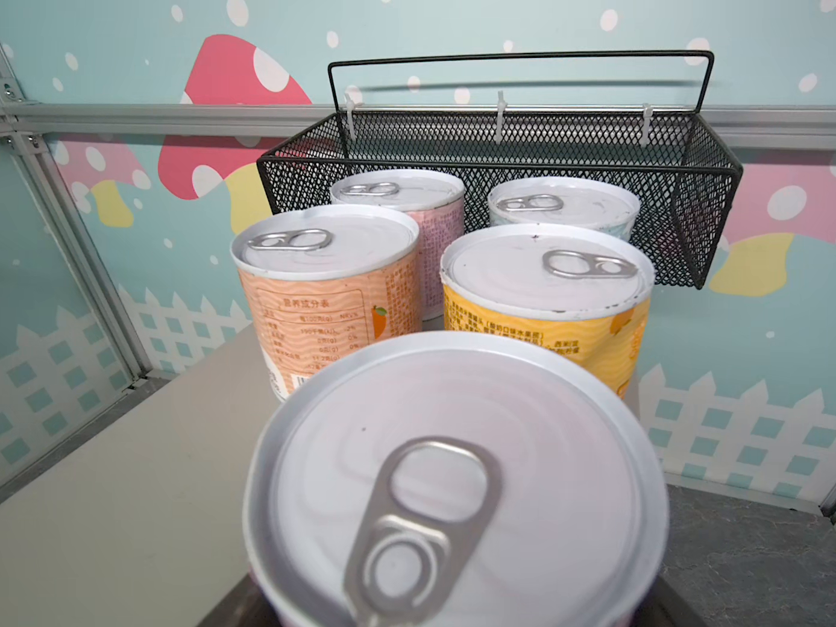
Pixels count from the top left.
(1) In the direction the gripper is pointing, how far off is the yellow can at [552, 286] (millimetres)? Reply in plain English.
Solution: Looks like 68 mm.
(2) In the direction the gripper is pointing, how far off is the peach-orange can at [326, 263] (millimetres)? Reply in plain English.
Solution: Looks like 87 mm.
(3) Based on this wrist cam shot, is the yellow can at [552, 286] left of where the TCP is now? Yes or no?
Solution: no
(4) Relative to the gripper's current aim, how far over and up or down is the pink can at [455, 494] (millimetres)? Reply in plain English.
Solution: Move the gripper 2 mm right and 29 mm up.
(5) What's the horizontal offset of the peach-orange can at [326, 263] from the tool tip in this view (millimetres)? Reply in plain English.
Solution: I'd say 45 mm left.
